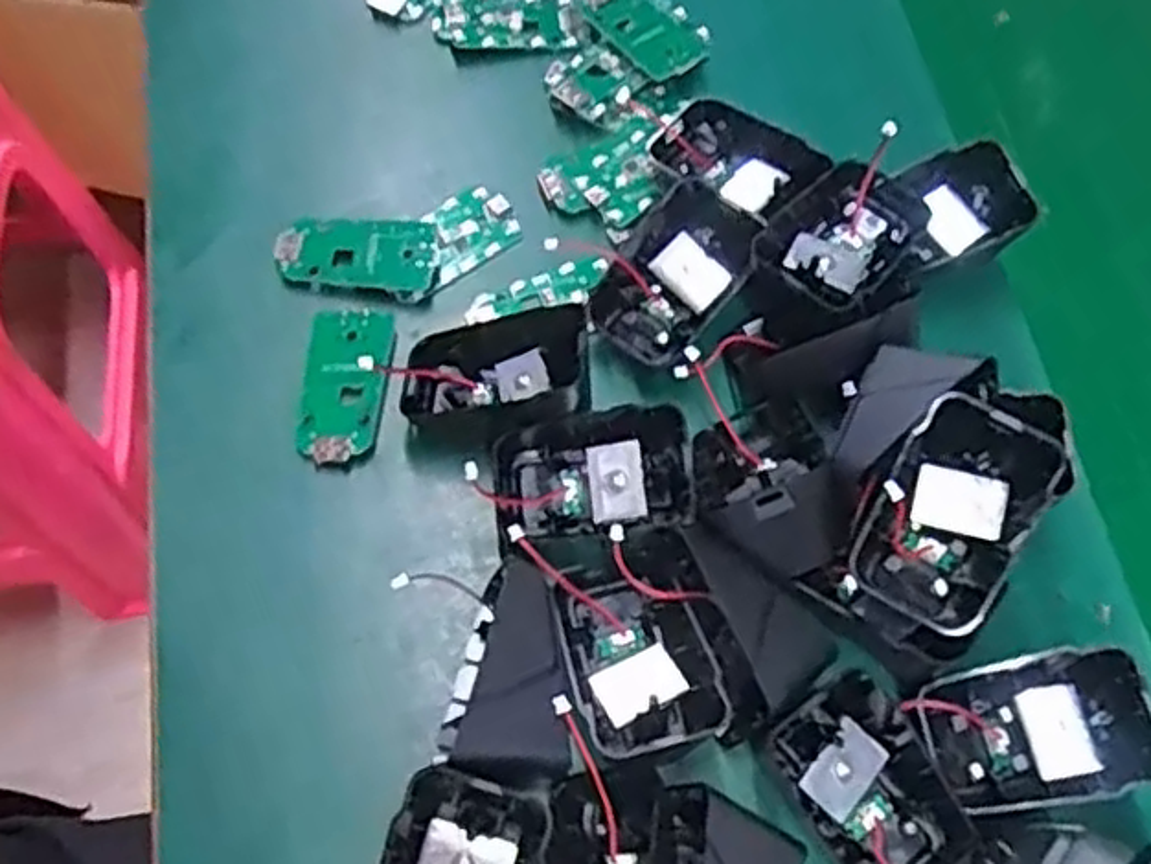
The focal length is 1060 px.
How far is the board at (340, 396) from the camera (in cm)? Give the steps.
Edges: (357, 309), (327, 466)
Real size ≈ 6.0 cm
Apparent size = √((357 − 327)² + (466 − 309)²) = 160 px
Distance from the camera = focal length × real size / apparent size = 1060 × 6.0 / 160 = 39.8 cm
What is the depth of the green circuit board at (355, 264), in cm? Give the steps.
Edges: (273, 253), (438, 261)
Real size ≈ 6.6 cm
Apparent size = √((438 − 273)² + (261 − 253)²) = 165 px
Distance from the camera = focal length × real size / apparent size = 1060 × 6.6 / 165 = 42.4 cm
